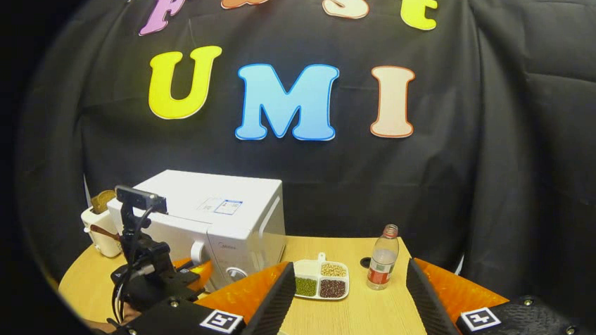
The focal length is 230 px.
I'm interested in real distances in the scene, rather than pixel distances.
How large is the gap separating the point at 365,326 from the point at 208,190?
530mm

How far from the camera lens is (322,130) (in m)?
0.750

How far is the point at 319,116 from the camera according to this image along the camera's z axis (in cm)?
74.0

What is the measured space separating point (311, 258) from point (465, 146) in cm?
66.6

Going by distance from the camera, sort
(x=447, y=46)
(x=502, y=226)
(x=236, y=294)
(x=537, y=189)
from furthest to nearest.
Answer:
(x=447, y=46), (x=502, y=226), (x=537, y=189), (x=236, y=294)

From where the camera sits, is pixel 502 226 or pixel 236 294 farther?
pixel 502 226

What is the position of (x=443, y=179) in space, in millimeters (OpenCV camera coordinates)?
(531, 52, 699)

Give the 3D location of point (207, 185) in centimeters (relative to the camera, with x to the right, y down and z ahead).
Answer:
(-25.2, 5.4, 58.6)

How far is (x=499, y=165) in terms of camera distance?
17.69 inches

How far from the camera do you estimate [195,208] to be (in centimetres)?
44.9

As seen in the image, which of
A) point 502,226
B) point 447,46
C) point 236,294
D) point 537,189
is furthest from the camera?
point 447,46

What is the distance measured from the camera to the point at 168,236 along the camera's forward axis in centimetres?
39.4

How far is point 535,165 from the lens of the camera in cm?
34.6

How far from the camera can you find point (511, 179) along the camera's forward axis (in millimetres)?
417

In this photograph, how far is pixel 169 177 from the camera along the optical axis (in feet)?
2.086

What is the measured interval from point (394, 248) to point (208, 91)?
808 mm

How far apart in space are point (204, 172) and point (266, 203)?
0.424 m

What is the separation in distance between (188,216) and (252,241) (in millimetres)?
149

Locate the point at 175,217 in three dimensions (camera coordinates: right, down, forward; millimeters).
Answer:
(-261, 113, 407)

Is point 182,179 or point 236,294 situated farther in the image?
point 182,179

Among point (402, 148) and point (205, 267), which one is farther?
point (402, 148)

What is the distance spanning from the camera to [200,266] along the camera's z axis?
0.351 metres

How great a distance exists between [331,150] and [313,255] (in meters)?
0.396
